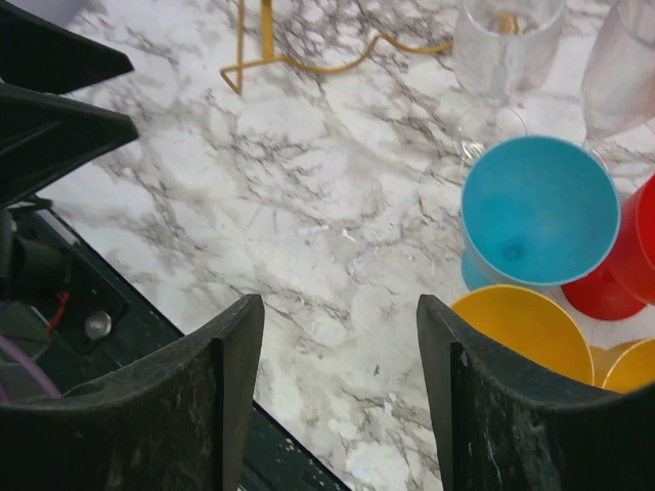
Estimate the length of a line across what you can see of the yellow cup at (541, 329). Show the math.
Actual size ~ 6.5 cm
Edges: (472, 292), (590, 356)
Apparent size = sqrt((590 - 472)**2 + (356 - 292)**2) = 134 px
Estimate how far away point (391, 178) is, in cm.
43.6
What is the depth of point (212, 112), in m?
0.50
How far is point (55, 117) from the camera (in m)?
0.22
